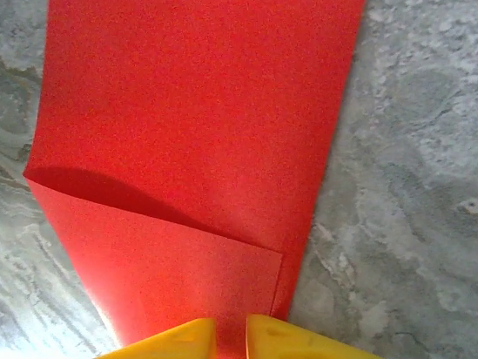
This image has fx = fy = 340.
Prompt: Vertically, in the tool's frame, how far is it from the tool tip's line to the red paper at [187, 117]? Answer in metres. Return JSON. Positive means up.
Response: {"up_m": 0.053}

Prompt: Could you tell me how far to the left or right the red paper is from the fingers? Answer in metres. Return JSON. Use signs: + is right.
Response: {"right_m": -0.012}

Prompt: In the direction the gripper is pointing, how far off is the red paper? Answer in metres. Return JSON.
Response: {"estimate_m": 0.026}

